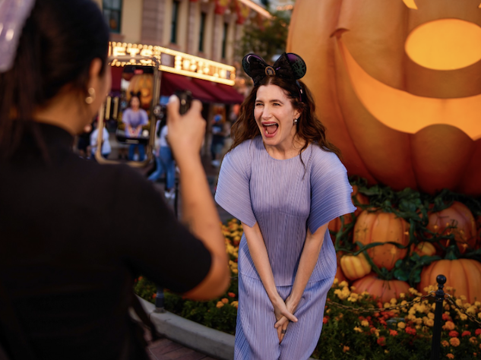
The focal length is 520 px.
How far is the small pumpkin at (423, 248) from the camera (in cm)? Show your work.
Opposite edges: (411, 249), (435, 248)
Actual span: about 17.7 cm
Apparent span = sqrt((435 - 411)^2 + (249 - 248)^2) = 24 px
Distance from the camera = focal length * actual span / apparent span = 520 * 17.7 / 24 = 383.5 cm
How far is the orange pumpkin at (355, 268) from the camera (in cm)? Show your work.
Opposite edges: (345, 254), (357, 279)
Actual span: about 20.1 cm
Apparent span = sqrt((357 - 345)^2 + (279 - 254)^2) = 28 px
Distance from the camera = focal length * actual span / apparent span = 520 * 20.1 / 28 = 373.3 cm
